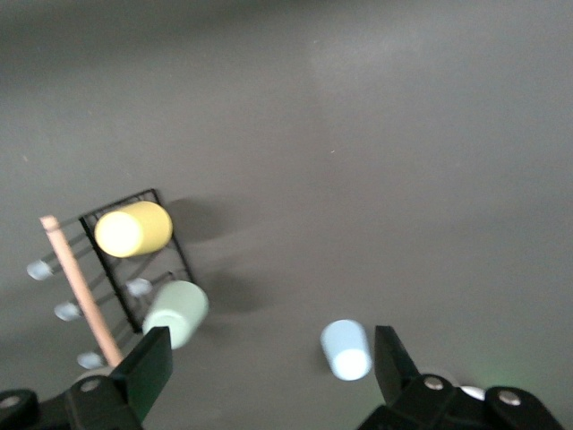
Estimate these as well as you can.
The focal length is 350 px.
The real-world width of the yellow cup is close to 64 millimeters.
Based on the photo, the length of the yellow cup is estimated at 108 millimeters.
